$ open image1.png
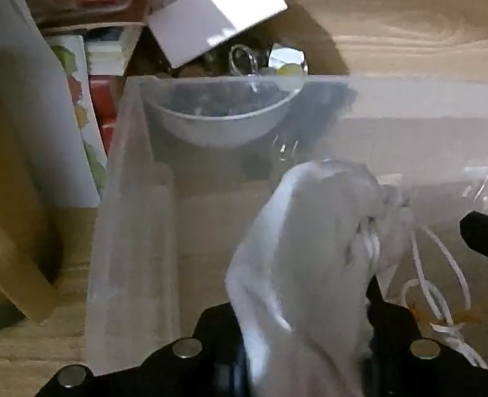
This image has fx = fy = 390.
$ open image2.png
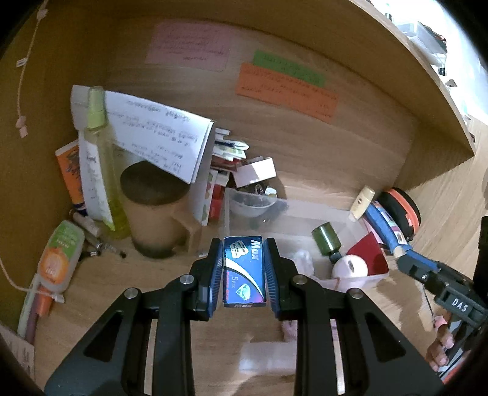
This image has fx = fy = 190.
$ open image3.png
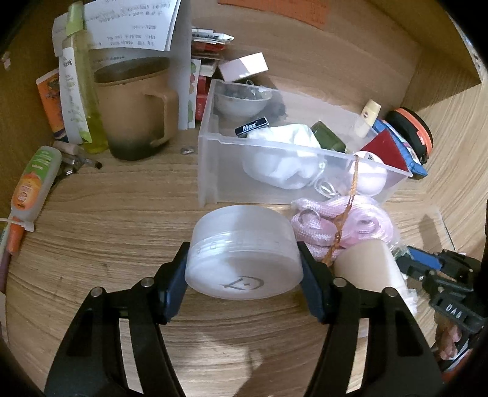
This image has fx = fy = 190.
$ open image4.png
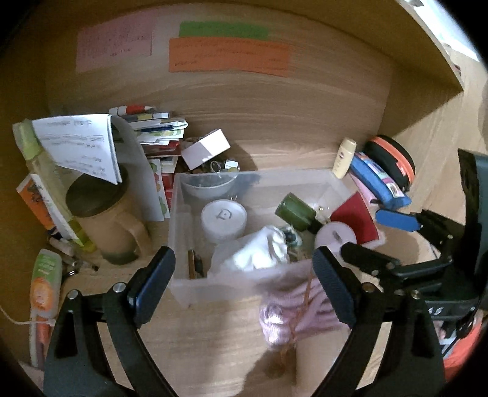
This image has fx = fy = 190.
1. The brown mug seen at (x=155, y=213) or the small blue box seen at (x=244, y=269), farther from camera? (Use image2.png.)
The brown mug.
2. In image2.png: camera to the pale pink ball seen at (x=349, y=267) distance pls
9.6 in.
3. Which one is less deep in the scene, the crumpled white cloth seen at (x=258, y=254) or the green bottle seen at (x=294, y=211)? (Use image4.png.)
The crumpled white cloth.
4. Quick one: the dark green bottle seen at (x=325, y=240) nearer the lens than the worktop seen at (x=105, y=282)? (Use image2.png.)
No.
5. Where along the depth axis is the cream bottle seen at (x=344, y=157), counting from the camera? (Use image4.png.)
15.5 in.
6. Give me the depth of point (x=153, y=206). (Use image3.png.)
6.5 in.
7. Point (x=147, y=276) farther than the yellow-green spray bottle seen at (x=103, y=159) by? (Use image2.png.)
1.8 in.
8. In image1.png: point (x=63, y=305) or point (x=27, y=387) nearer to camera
Point (x=27, y=387).
